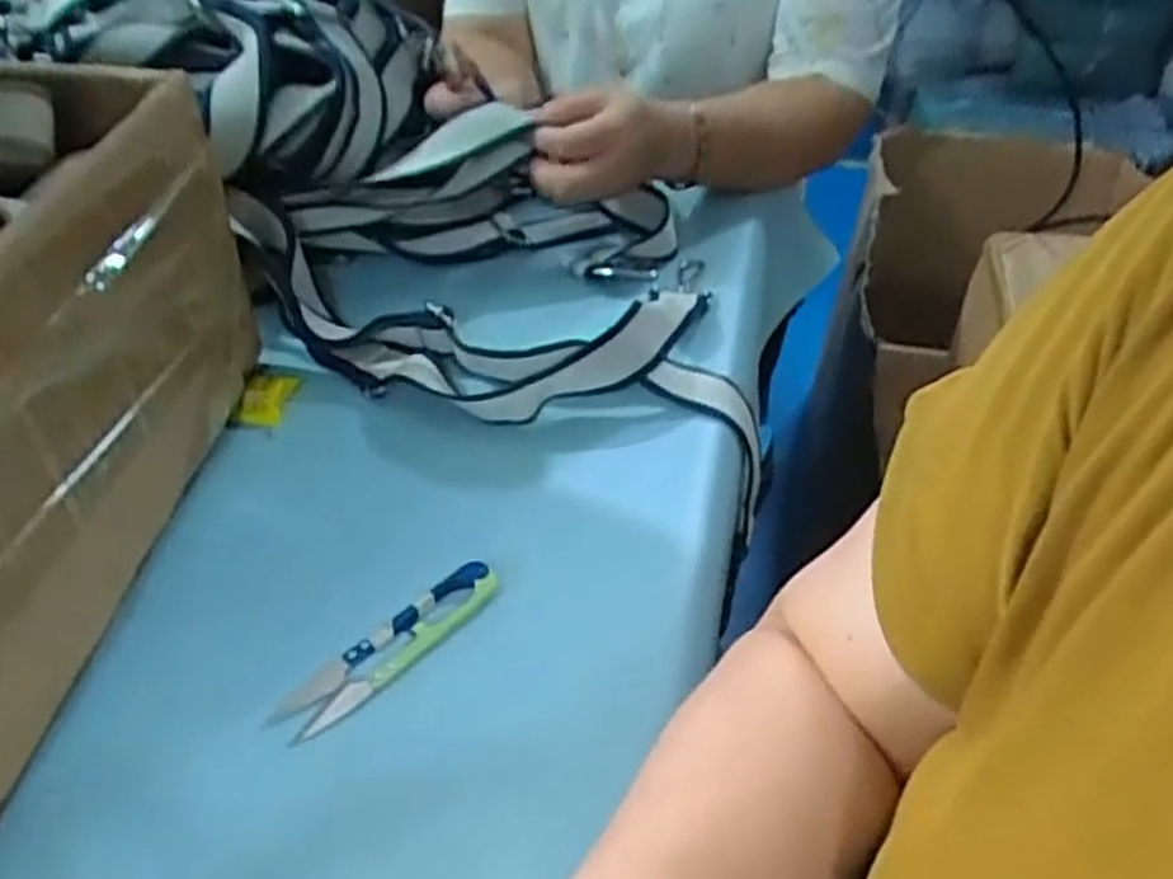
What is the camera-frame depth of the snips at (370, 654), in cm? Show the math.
Opposite edges: (266, 726), (481, 560)
Real span across the view ≈ 12.7 cm
Apparent span = √((481 - 266)² + (726 - 560)²) = 272 px
Focal length ≈ 950 px
Distance = focal length × real span / apparent span = 950 × 12.7 / 272 = 44.4 cm
